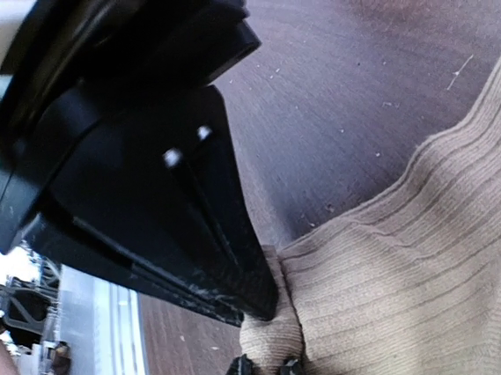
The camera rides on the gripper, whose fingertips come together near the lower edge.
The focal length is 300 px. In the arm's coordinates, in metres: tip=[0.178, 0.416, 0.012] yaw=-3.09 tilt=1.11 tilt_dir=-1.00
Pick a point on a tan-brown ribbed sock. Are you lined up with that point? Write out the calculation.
Tan-brown ribbed sock: pixel (410, 292)
Spot straight below the gripper: (266, 369)
Gap right in the image ~ 0.050 m
Gap up in the image ~ 0.018 m
Image right, in the arm's axes = (cos(yaw), sin(yaw)) = (cos(-3.09), sin(-3.09)) = (-0.999, -0.052)
Image up, in the arm's axes = (-sin(yaw), cos(yaw)) = (0.052, -0.999)
Move = gap right * image right + gap up * image up = 0.050 * (-0.999, -0.052) + 0.018 * (0.052, -0.999) = (-0.049, -0.021) m
New position = tip + move = (0.178, 0.416) + (-0.049, -0.021) = (0.129, 0.395) m
Distance to move = sqrt((-0.049)**2 + (-0.021)**2) = 0.053 m
Lined up (within 0.02 m)? 0.053 >= 0.02, so no
